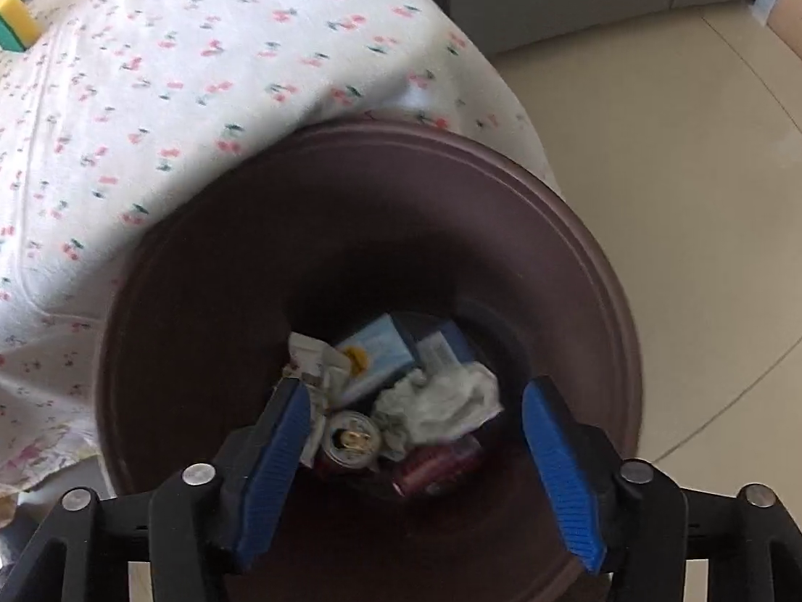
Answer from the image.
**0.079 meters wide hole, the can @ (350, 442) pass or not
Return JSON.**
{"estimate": true}

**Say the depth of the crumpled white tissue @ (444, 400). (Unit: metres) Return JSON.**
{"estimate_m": 0.373}

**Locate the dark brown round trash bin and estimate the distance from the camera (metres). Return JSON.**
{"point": [589, 271], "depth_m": 0.184}

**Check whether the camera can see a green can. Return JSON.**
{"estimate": false}

